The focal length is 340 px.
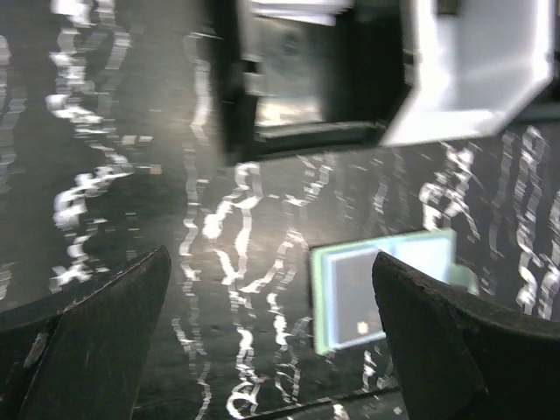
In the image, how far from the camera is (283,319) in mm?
315

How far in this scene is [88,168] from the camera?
0.249m

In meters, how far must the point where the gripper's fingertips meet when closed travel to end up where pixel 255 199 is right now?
0.144

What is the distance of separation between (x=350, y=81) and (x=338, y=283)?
0.177 meters

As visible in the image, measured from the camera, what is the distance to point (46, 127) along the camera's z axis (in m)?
0.237

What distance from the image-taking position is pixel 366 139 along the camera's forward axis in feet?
0.894

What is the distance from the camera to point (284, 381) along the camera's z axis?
1.068 feet

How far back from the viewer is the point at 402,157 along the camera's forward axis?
1.072 feet

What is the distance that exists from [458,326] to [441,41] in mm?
321

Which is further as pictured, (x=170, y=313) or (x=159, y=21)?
(x=170, y=313)

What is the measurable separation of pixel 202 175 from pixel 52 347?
211 millimetres

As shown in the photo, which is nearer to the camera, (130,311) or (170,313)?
(130,311)

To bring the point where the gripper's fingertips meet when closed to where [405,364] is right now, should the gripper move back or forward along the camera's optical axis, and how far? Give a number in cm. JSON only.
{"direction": "back", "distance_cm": 4.0}

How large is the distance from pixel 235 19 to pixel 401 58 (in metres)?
0.114

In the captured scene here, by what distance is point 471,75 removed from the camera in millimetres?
314

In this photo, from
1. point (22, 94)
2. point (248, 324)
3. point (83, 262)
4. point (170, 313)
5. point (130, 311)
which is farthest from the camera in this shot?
point (248, 324)

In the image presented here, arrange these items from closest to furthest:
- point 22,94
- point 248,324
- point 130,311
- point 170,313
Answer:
point 130,311, point 22,94, point 170,313, point 248,324

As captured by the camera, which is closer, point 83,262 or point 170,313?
point 83,262

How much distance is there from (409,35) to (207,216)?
195 mm

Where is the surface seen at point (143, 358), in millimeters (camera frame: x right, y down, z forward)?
(-46, 52, 121)

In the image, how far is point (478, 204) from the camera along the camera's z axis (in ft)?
1.193

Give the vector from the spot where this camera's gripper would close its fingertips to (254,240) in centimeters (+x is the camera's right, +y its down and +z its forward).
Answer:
(-1.5, 0.5, 14.6)

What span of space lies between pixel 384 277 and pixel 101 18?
0.252 m

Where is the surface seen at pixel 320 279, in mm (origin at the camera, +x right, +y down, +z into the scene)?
(42, 61, 310)

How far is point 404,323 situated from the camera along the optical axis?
11.0cm

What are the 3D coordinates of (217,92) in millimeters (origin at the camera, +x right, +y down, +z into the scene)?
(-44, -94, 267)

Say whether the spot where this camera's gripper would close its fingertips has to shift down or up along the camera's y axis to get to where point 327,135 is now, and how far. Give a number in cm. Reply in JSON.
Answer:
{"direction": "up", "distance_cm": 7.7}
